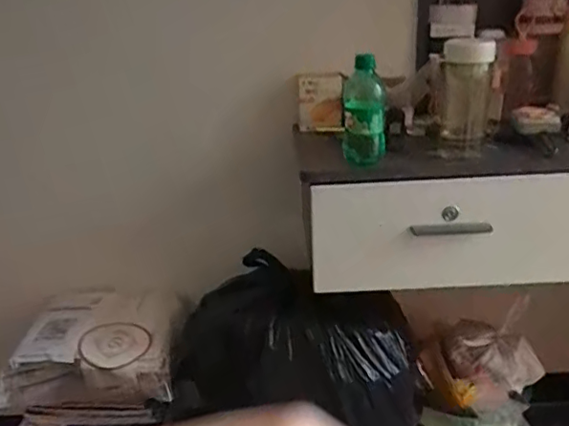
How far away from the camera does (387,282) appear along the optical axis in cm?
91.5

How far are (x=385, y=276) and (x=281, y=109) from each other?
0.402 meters

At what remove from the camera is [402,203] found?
885 mm

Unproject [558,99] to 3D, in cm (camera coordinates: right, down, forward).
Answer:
(53.6, -22.1, 114.5)

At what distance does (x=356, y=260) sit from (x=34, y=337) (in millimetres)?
603

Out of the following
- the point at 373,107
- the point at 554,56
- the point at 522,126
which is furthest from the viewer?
the point at 554,56

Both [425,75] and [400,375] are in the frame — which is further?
[425,75]

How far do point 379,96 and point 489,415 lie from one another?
0.641 meters

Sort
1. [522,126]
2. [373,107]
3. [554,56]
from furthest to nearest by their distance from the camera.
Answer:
[554,56] → [522,126] → [373,107]

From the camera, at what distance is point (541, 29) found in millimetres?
1084

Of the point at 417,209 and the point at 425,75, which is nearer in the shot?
the point at 417,209

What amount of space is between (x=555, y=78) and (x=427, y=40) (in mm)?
253

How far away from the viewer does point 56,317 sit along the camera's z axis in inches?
44.85

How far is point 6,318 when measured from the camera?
1.174m

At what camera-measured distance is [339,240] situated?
0.913 metres

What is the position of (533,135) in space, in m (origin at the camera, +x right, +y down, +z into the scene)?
(0.423, -0.133, 0.995)

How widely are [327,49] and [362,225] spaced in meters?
0.352

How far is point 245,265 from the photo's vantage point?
1180 millimetres

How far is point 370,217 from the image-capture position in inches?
35.21

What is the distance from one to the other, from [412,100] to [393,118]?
0.308ft

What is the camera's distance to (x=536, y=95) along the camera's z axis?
112.8 cm

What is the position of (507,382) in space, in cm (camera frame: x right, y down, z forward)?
(42.9, 32.7, 112.6)

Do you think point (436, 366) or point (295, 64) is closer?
point (295, 64)
